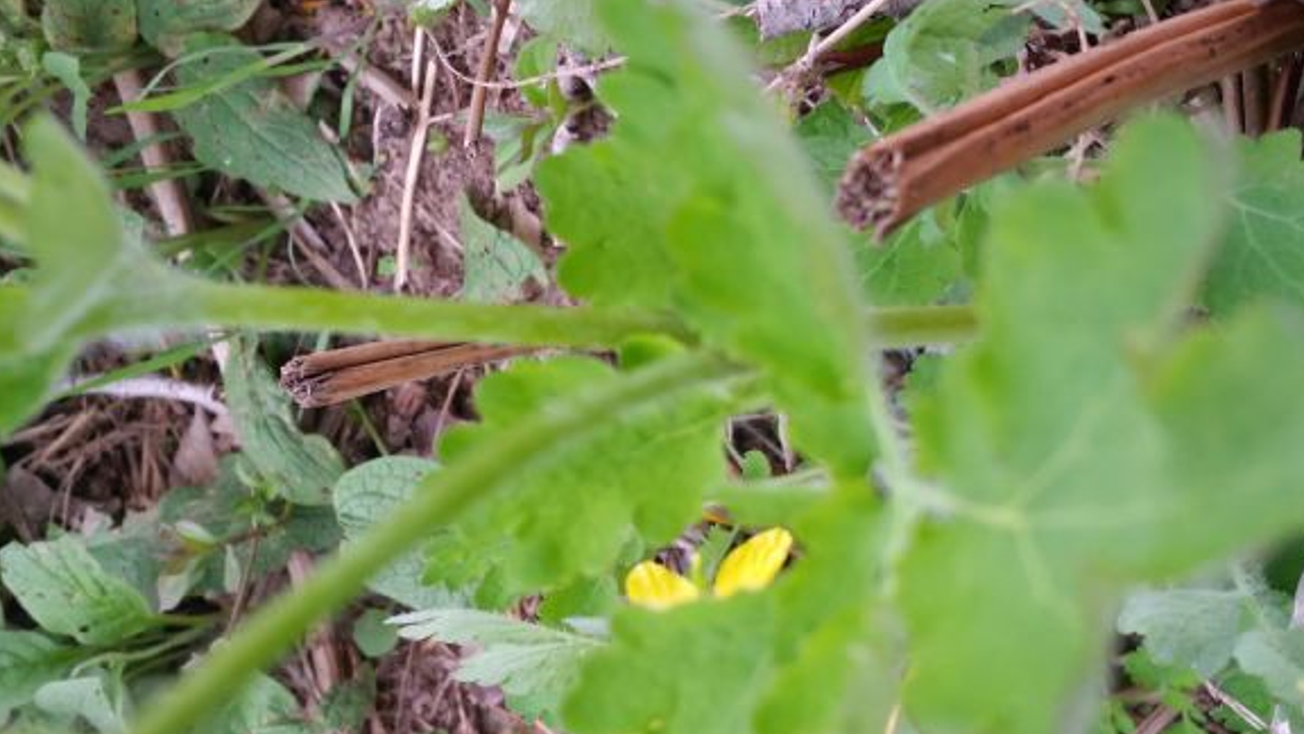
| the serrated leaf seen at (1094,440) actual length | 4.7 cm |
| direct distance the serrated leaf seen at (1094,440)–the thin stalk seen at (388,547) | 6.0 cm |
